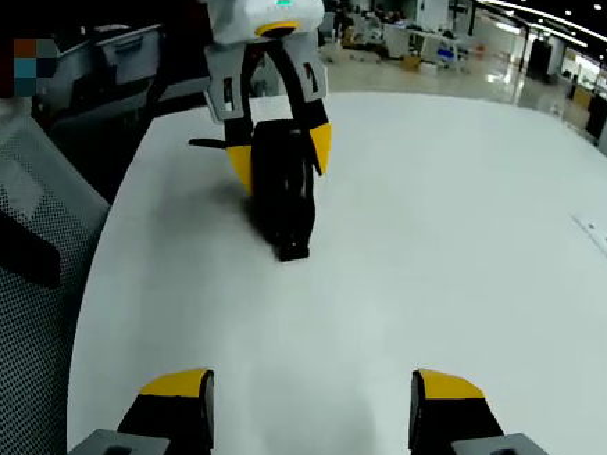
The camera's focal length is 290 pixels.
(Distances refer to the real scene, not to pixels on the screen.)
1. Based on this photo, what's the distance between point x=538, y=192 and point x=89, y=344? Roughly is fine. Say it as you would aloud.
Fifty centimetres.
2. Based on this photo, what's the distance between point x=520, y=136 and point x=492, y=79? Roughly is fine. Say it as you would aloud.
Four hundred forty-three centimetres.
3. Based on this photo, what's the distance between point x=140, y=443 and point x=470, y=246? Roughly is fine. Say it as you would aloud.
Twenty-six centimetres.
